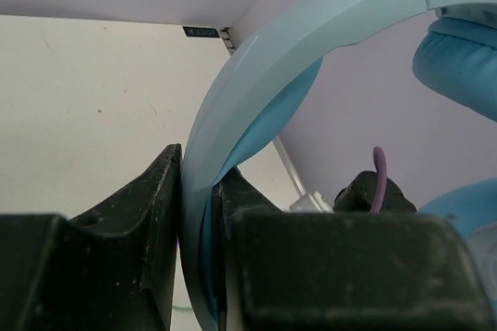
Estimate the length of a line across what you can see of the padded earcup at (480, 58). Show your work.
Physical size: about 2.3 cm
Edge pixels: (459, 103), (495, 30)
Apparent size = sqrt((495 - 459)^2 + (103 - 30)^2) = 81 px
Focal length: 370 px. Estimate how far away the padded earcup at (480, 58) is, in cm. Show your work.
Distance = focal length * physical size / apparent size = 370 * 2.3 / 81 = 10.5 cm
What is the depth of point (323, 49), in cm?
9.1
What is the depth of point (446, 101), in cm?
64.8
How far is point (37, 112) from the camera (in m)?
0.605
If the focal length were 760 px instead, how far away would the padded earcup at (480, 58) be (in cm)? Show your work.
Distance = focal length * physical size / apparent size = 760 * 2.3 / 81 = 21.6 cm
